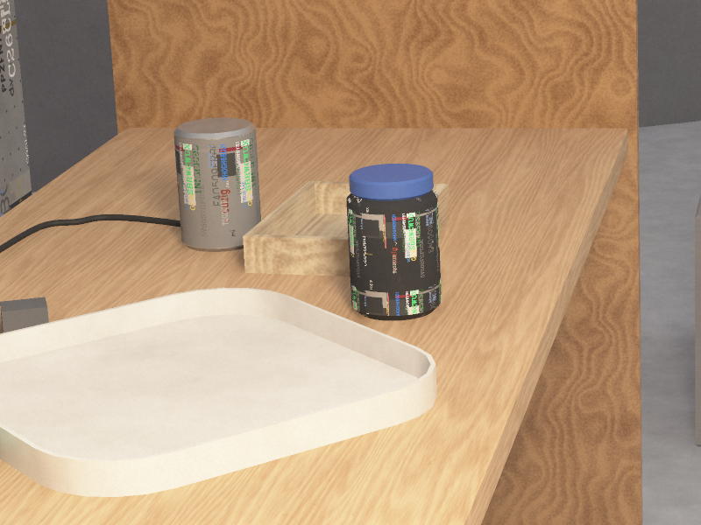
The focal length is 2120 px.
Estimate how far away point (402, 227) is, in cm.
167.0
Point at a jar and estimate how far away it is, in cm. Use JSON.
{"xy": [393, 241], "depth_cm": 167.3}
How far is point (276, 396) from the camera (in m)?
1.527
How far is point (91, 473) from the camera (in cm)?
136.4
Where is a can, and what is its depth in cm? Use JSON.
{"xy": [216, 182], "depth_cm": 189.8}
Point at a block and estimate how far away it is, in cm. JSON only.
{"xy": [23, 313], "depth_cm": 170.4}
